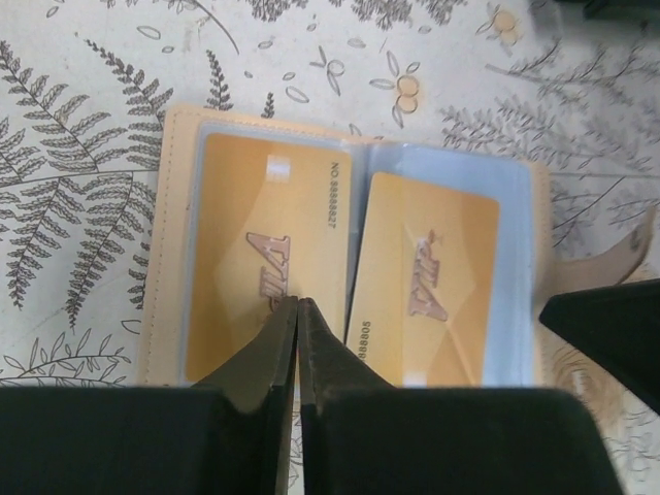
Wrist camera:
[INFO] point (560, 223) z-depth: 7.8 inches.
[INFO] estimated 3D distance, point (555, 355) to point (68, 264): 7.5 inches.
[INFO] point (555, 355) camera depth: 7.4 inches.
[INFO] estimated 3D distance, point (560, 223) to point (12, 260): 8.4 inches.
